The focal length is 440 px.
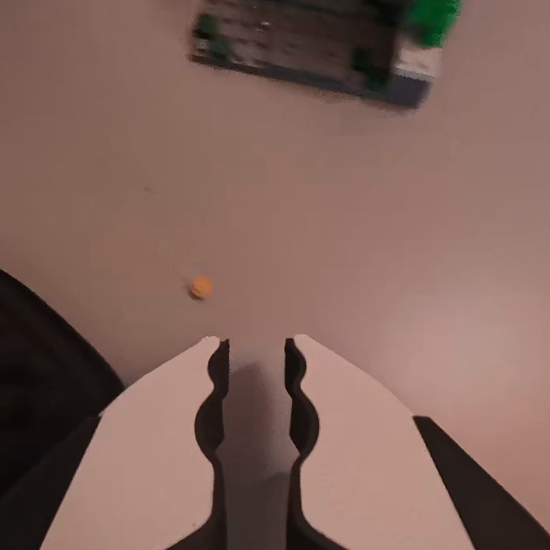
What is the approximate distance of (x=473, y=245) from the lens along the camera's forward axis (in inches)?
7.43

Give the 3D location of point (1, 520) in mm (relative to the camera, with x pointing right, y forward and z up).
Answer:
(-45, 63, -40)

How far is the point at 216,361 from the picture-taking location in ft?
0.371

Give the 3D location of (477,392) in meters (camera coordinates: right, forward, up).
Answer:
(0.078, 0.167, -0.047)

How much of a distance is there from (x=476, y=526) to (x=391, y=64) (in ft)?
0.617

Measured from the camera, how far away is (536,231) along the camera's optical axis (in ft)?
0.635

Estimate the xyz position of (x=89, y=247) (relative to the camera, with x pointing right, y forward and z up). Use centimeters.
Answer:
(-7.2, 17.3, 0.8)

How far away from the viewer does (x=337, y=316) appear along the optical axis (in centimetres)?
17.3

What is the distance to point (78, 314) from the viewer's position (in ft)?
0.536

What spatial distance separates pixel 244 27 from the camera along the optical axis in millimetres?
209

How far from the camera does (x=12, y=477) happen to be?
0.124m

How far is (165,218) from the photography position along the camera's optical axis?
180 mm

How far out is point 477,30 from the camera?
0.225 metres
